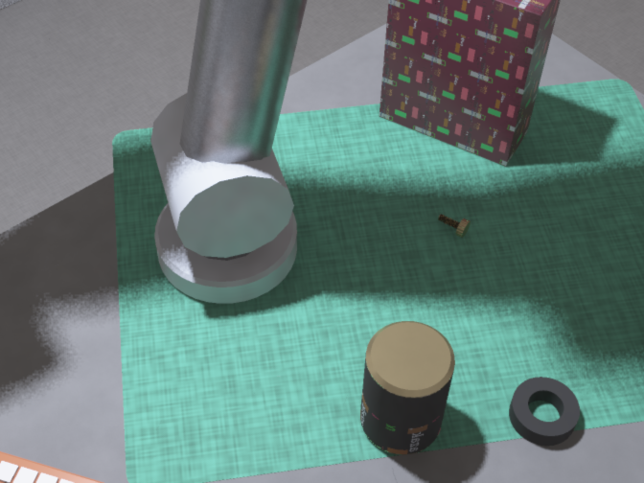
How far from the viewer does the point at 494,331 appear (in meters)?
0.96

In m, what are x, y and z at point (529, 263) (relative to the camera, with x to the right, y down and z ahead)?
(0.213, 0.022, 1.016)

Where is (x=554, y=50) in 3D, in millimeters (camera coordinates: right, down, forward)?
(288, -237, 1226)

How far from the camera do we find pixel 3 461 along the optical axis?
0.85m

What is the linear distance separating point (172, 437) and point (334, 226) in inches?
11.40

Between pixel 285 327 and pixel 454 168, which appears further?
pixel 454 168

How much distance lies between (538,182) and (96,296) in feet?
1.61

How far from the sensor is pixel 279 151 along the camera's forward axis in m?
1.11

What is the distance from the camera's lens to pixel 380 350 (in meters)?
0.82

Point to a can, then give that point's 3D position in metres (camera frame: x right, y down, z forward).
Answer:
[405,386], at (0.068, 0.117, 0.796)

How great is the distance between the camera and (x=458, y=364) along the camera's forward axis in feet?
3.08

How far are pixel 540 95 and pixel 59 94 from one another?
140.4cm

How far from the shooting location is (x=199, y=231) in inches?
35.18

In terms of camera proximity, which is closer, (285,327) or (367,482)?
(367,482)

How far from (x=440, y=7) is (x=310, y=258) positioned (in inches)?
11.23

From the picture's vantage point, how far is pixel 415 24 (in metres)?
1.02

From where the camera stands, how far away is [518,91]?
1.01 metres

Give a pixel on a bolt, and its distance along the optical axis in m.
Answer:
[457,225], 1.030 m
